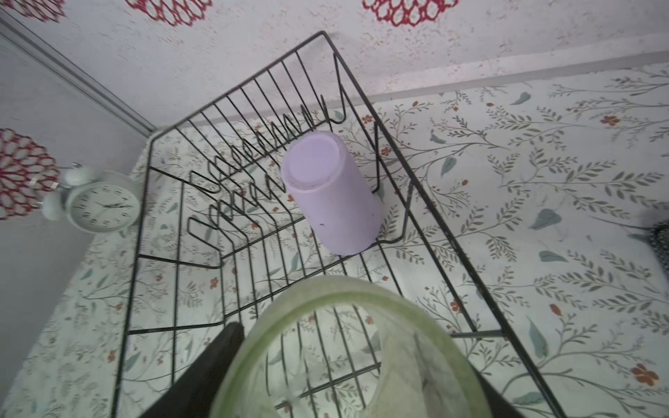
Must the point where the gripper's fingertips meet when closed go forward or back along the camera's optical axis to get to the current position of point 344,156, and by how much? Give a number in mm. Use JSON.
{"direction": "forward", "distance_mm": 95}

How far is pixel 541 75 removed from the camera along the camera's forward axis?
33.3cm

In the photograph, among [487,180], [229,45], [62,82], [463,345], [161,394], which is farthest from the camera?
[62,82]

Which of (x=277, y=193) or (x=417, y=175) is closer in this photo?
(x=417, y=175)

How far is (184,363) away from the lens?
33.6 cm

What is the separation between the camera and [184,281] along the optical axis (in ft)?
1.30

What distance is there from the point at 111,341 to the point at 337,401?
1.336ft

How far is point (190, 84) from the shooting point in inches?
20.51

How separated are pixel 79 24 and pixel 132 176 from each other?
0.957ft

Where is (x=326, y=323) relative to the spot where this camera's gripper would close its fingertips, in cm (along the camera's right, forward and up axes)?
(-0.6, 19.6, -8.9)

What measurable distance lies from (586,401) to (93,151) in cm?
94.6

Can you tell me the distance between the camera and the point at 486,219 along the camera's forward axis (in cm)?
27.8

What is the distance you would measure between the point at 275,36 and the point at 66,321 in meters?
0.64

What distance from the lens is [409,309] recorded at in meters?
0.08

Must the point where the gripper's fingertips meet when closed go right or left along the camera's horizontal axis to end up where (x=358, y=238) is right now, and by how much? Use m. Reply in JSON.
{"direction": "right", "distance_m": 0.030}

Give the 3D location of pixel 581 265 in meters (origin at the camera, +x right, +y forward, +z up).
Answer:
(0.248, 0.232, -0.058)

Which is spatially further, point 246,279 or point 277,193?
point 277,193

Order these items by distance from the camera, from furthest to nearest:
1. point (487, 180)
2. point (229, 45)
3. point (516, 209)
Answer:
point (229, 45), point (487, 180), point (516, 209)

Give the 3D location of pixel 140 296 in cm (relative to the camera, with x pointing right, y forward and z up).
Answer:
(-34.1, 41.5, -15.6)

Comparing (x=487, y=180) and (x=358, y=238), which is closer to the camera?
(x=358, y=238)

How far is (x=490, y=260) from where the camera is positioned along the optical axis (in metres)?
0.26

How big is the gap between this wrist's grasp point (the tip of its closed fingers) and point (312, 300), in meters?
0.03

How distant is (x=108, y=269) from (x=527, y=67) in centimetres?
82.3

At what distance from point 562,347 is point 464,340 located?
8.0 cm

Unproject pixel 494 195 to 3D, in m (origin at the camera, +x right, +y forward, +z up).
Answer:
(0.199, 0.285, 0.009)

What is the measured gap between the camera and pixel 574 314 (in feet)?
0.72

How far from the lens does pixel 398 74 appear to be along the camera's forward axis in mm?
414
